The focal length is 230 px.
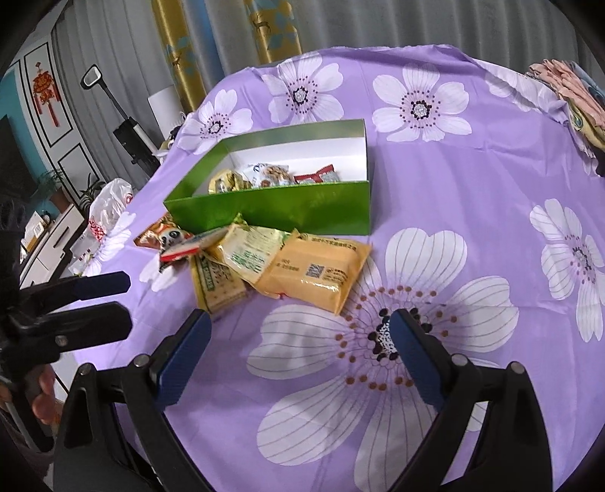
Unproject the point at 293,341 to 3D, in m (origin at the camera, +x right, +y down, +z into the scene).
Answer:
(-0.009, 0.080, 0.187)

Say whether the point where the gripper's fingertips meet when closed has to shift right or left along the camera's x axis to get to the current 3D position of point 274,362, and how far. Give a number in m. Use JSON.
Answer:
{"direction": "left", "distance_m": 0.026}

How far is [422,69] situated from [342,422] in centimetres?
63.4

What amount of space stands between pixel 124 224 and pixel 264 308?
0.418 meters

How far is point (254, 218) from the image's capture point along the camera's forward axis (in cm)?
26.8

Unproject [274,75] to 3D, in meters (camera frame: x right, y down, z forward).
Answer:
(-0.075, -0.442, 0.473)

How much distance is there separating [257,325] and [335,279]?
0.277ft

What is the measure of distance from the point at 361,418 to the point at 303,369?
61mm

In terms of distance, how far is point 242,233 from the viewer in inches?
9.23

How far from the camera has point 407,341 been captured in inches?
3.53

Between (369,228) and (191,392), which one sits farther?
(369,228)

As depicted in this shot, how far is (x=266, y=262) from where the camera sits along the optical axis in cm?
23.0

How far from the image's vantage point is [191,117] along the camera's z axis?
0.612 meters

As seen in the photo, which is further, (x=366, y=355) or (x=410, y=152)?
(x=410, y=152)

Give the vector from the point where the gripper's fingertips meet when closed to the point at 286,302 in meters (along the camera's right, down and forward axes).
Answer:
(-0.017, 0.016, 0.088)

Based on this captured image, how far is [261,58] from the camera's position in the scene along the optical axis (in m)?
0.795

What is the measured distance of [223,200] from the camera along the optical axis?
0.836 ft

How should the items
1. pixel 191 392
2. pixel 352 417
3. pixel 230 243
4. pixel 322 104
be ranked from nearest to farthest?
pixel 352 417
pixel 191 392
pixel 230 243
pixel 322 104

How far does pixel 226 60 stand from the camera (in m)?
0.779

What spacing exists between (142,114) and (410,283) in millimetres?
1745

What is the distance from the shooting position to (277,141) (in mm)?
388

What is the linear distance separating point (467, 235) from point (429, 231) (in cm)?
4.9

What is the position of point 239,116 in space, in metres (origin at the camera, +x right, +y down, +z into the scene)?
(-0.193, -0.389, 0.595)

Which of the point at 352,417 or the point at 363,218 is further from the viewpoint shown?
the point at 363,218

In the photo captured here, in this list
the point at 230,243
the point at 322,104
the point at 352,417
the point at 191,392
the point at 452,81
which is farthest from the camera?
the point at 322,104

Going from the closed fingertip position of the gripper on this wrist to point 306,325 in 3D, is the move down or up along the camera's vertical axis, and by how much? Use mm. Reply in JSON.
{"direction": "down", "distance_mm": 32}

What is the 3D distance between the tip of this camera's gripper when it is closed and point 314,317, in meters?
0.076
